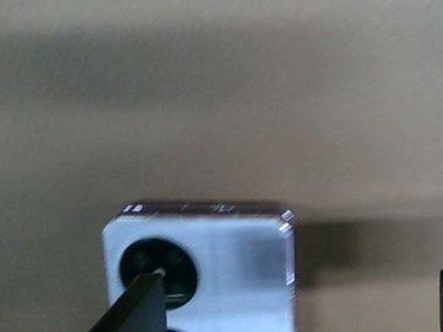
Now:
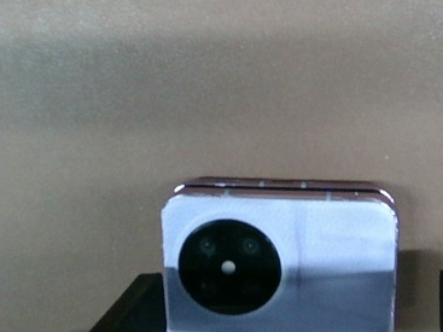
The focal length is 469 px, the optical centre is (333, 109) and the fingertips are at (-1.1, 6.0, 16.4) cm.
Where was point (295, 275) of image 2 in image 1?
[211, 278]
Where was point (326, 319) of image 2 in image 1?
[237, 311]
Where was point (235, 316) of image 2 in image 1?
[167, 311]
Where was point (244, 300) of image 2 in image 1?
[173, 298]
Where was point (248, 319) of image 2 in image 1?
[177, 313]
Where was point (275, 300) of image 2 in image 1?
[196, 297]
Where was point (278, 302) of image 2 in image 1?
[199, 299]
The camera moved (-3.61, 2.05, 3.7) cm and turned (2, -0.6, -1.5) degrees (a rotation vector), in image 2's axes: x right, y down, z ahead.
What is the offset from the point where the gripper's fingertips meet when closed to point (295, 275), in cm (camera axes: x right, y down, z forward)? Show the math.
In image 1: (211, 278)
Lens distortion: small
With the camera's turn undone = (211, 278) rotated by (-2, 0.6, 1.5) degrees = (210, 293)
Shift in x = 210 - 295 = -85 px
Pixels from centre = 210 - 333 = -123 px
Depth = (focal length × move right - pixels from centre × move ahead) / shift = (469 × (-3.61) - (-123) × 3.7) / (-85) = (-1693.09 - (-455.1)) / (-85) = -1237.99 / (-85) = 14.6 cm
Right of the camera = (x - centre x) × depth / focal length = (295 - 333) × 14.6 / 469 = -1.2 cm
Down from the camera = (y - centre y) × depth / focal length = (275 - 109) × 14.6 / 469 = 5.2 cm
From the fingertips = (right, down, depth) - fingertips = (-1.2, 5.2, 14.6) - (-1.1, 6.0, 16.4) = (-0.1, -0.8, -1.8) cm
Between the fingers? yes
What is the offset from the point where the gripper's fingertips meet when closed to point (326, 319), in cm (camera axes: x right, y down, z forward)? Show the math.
In image 1: (237, 311)
Lens distortion: small
With the camera's turn undone = (237, 311) rotated by (-2, 0.6, 1.5) degrees = (235, 328)
Shift in x = 235 - 326 = -91 px
Pixels from centre = 235 - 333 = -98 px
Depth = (focal length × move right - pixels from centre × move ahead) / shift = (469 × (-3.61) - (-98) × 3.7) / (-91) = (-1693.09 - (-362.6)) / (-91) = -1330.49 / (-91) = 14.6 cm
Right of the camera = (x - centre x) × depth / focal length = (326 - 333) × 14.6 / 469 = -0.2 cm
Down from the camera = (y - centre y) × depth / focal length = (319 - 109) × 14.6 / 469 = 6.5 cm
From the fingertips = (right, down, depth) - fingertips = (-0.2, 6.5, 14.6) - (-1.1, 6.0, 16.4) = (0.9, 0.5, -1.8) cm
Between the fingers? yes
